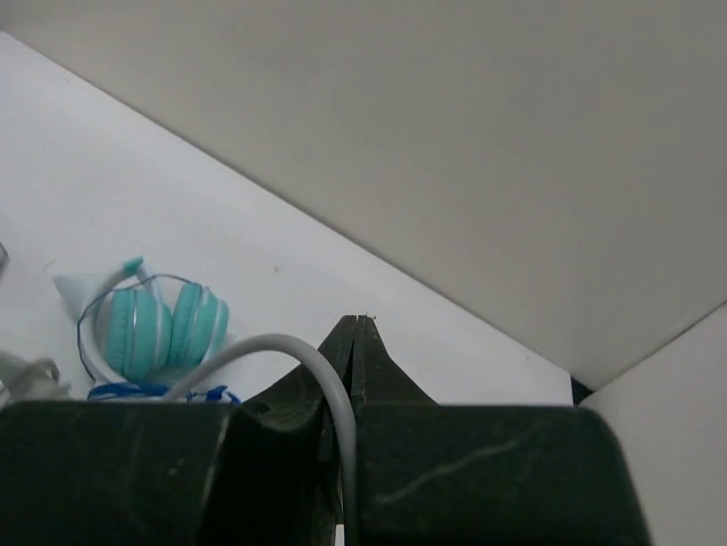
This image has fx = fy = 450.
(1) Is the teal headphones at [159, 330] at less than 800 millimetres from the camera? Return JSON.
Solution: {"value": true}
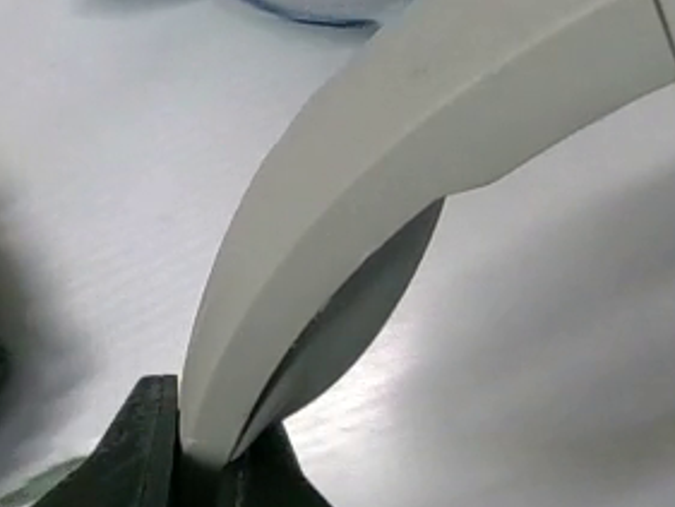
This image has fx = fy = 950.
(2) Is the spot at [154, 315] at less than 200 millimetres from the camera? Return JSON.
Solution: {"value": false}
